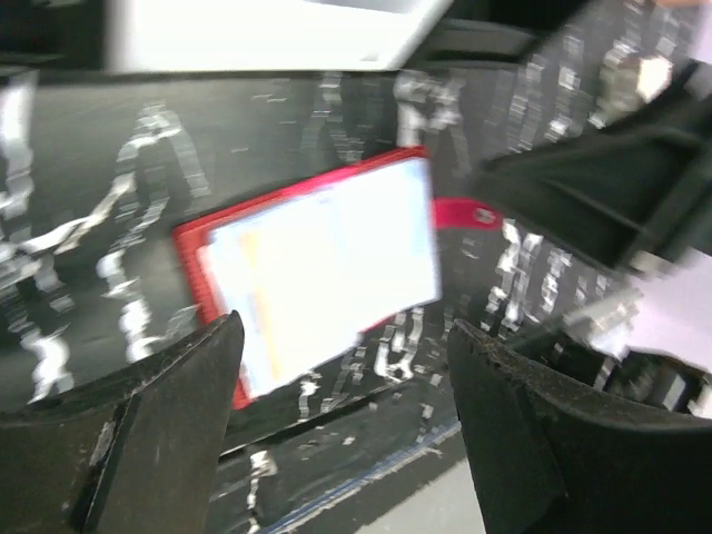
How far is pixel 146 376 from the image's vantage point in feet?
0.29

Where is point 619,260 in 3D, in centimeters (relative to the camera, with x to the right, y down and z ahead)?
(12.3, -0.4, 19.6)

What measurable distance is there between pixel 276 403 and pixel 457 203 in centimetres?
17.8

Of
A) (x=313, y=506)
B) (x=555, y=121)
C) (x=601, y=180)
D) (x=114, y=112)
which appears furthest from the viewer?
(x=555, y=121)

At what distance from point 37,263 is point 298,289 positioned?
0.374 ft

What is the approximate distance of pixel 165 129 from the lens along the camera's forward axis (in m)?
0.17

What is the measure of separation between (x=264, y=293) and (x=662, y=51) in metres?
0.55

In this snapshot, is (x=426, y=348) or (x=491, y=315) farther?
(x=491, y=315)

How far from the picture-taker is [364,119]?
0.781 feet

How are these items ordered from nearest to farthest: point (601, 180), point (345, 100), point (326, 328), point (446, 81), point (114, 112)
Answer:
point (114, 112) < point (601, 180) < point (345, 100) < point (326, 328) < point (446, 81)

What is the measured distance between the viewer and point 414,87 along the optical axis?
256 mm

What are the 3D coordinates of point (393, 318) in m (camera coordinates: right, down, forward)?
(0.031, 0.034, 0.303)

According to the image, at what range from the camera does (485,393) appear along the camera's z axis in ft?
0.35

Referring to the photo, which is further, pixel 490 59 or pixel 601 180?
pixel 490 59

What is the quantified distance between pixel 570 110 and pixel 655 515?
1.346 feet

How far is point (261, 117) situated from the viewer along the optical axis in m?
0.20

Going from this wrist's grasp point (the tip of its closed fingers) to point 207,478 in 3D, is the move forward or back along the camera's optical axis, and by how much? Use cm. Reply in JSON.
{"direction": "back", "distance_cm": 3.4}

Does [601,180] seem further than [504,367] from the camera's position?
Yes

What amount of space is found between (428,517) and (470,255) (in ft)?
0.89

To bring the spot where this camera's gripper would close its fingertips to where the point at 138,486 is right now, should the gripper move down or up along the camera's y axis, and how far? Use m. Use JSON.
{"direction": "down", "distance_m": 0.020}

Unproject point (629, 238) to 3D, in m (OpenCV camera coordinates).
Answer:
(0.127, -0.014, 0.195)

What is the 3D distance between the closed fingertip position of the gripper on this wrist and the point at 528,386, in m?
0.07

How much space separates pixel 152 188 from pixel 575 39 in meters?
0.36

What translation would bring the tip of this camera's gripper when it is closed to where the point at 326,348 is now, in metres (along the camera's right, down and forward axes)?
(-0.011, 0.027, 0.106)

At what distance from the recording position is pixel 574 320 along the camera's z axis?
0.54m

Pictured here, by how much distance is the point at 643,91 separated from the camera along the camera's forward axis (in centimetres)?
40.5

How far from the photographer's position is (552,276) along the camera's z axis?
1.507 feet
